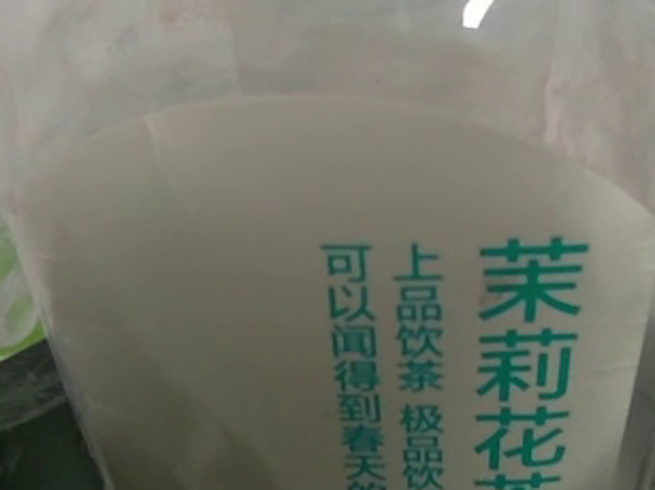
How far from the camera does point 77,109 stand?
6.1 cm

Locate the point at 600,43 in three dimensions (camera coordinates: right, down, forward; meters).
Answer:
(0.019, -0.014, 0.056)

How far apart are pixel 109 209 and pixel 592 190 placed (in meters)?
0.03

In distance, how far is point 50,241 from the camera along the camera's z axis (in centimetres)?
6.5

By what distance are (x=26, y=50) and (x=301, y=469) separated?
0.133 ft

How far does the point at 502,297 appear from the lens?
0.06m

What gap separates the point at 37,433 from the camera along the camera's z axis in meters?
0.07

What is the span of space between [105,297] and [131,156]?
0.042 ft

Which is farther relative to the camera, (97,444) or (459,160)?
(97,444)

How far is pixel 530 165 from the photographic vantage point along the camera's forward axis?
2.14 inches

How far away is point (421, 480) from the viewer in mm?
72

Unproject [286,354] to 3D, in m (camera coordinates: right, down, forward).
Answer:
(-0.003, 0.008, 0.065)

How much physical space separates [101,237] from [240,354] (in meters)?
0.01

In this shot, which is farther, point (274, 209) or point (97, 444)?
point (97, 444)

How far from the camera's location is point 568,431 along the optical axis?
69mm

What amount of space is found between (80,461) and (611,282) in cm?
4.9

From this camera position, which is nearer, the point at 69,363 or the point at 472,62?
the point at 472,62

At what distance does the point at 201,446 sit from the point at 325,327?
0.061 feet

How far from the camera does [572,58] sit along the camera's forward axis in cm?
5.5

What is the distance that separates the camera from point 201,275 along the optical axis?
2.42 inches

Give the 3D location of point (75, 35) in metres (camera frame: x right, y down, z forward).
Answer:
(-0.019, -0.016, 0.062)
